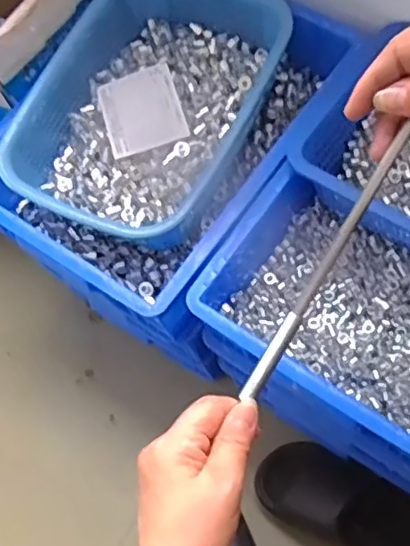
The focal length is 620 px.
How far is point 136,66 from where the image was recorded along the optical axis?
802mm

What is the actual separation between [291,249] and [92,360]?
1.302ft

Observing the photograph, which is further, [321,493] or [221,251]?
[321,493]

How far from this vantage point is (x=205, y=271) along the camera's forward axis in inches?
24.73

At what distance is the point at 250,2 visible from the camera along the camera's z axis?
749 mm

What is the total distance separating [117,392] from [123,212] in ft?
1.10

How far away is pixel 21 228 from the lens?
2.295 feet

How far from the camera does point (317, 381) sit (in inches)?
22.53

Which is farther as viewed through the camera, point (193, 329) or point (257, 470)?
point (257, 470)

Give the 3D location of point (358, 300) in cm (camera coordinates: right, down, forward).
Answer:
(17.1, 3.1, 68.5)

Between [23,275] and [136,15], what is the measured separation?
1.445ft

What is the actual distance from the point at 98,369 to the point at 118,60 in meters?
0.44

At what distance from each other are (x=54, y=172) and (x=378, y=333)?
42.5 cm

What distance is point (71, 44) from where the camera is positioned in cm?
77.7

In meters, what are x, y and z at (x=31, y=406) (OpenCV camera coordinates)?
(-0.259, 0.201, 0.933)

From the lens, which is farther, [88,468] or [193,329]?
[88,468]

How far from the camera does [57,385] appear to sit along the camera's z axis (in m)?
0.94

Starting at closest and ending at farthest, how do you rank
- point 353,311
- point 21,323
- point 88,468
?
point 353,311 < point 88,468 < point 21,323

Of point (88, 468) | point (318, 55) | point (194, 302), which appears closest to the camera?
point (194, 302)

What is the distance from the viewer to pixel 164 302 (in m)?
0.63

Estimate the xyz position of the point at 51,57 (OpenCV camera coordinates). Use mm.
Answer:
(-179, -251, 762)

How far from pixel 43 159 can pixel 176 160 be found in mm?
164

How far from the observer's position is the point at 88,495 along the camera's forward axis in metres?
0.87
